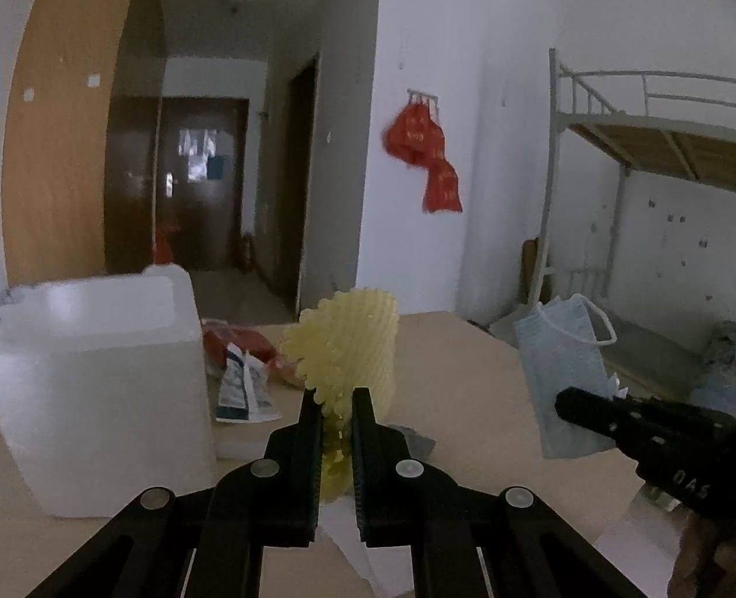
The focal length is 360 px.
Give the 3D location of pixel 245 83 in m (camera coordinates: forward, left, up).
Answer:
(3.392, 1.334, 2.478)

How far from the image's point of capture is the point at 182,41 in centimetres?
253.6

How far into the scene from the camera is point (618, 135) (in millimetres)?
1308

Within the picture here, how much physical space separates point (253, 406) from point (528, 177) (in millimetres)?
2510

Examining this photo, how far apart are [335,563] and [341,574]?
12 millimetres

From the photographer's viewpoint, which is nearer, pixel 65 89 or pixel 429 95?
pixel 65 89

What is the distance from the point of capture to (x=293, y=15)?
228.6cm

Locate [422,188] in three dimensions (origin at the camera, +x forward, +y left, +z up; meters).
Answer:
(1.896, -0.305, 0.605)

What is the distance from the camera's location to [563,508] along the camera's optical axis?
0.902 ft

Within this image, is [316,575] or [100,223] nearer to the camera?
[316,575]

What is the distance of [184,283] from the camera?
0.31m

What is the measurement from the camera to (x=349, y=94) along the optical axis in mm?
1810

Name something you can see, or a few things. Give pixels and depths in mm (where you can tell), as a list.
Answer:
- mask (558, 373): 169 mm
- yellow foam net sleeve (349, 349)
- metal bunk bed (680, 134)
- beige table (460, 367): 564 mm
- white foam box (99, 390): 173 mm

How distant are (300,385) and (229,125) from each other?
3.93 metres

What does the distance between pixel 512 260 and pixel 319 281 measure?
1372mm

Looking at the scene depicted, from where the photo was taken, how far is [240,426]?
363 millimetres

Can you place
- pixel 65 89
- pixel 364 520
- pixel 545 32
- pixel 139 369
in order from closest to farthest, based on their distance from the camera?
pixel 364 520
pixel 139 369
pixel 65 89
pixel 545 32

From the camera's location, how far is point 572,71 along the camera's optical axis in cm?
132.7
